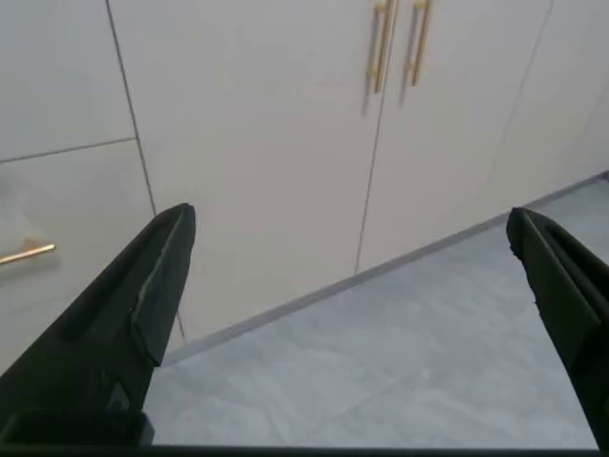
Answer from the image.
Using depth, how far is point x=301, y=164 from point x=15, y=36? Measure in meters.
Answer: 0.414
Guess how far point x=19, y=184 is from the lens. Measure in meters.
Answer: 0.500
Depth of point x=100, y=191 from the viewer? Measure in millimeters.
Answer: 557
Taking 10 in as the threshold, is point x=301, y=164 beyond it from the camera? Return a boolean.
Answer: true
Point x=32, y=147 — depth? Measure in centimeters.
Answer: 48.5
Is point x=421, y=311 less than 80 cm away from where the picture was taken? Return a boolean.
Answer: false
